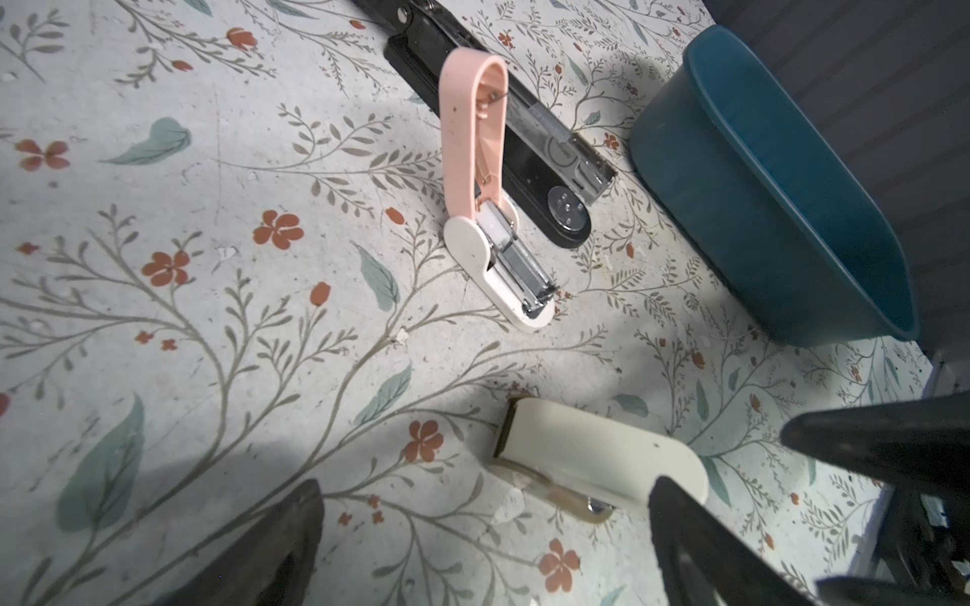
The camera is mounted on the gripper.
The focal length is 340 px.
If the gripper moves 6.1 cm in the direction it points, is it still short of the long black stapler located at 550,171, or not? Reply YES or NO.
YES.

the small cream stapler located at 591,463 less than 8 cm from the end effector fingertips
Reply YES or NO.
YES.

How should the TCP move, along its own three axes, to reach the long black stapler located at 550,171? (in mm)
Right 41 mm, up 63 mm and forward 148 mm.

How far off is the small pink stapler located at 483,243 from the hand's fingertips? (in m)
About 0.092 m.

